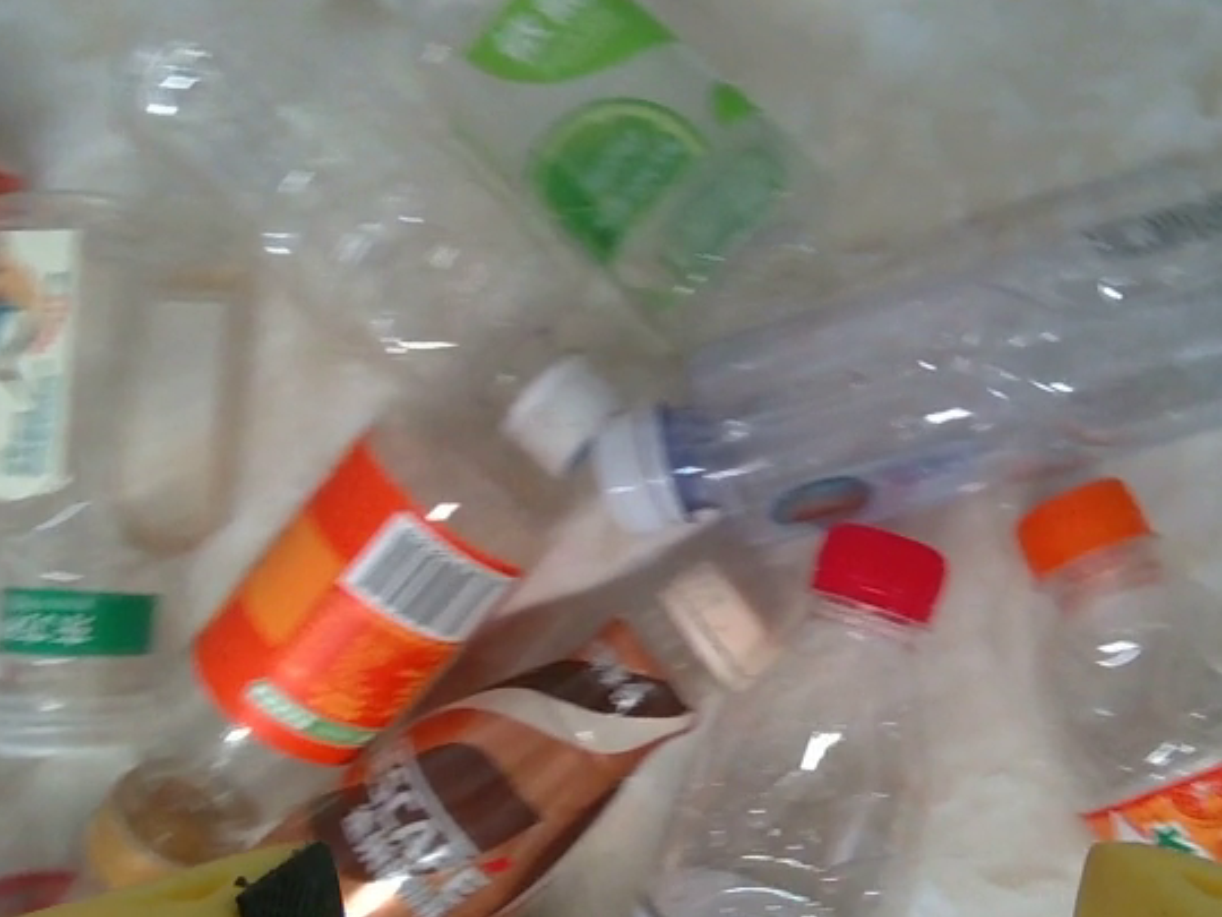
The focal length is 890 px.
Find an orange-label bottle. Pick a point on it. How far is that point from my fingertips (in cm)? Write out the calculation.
Where the fingertips would meet: pixel (707, 887), depth ≈ 9.3 cm
Orange-label bottle: pixel (367, 596), depth ≈ 21.7 cm
Forward = object depth − fingertip depth = 21.7 − 9.3 = 12.4 cm
Right of the fingertips ≈ -8.2 cm
Down from the fingertips ≈ -2.4 cm
Distance = √(forward² + right² + down²) = √(12.4² + (-8.2)² + (-2.4)²) = 15.1 cm
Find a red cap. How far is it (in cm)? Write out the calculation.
Position in the image: (874, 569)
Edge pixels: (821, 553), (942, 589)
Apparent span = √((942 − 821)² + (589 − 553)²) = 126 px
Actual span ≈ 3.0 cm
Distance = focal length × actual span ÷ apparent span = 890 × 3.0 ÷ 126 = 21.2 cm
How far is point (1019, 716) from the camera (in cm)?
24.0
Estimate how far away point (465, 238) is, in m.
0.254
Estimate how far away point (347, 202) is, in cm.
24.3
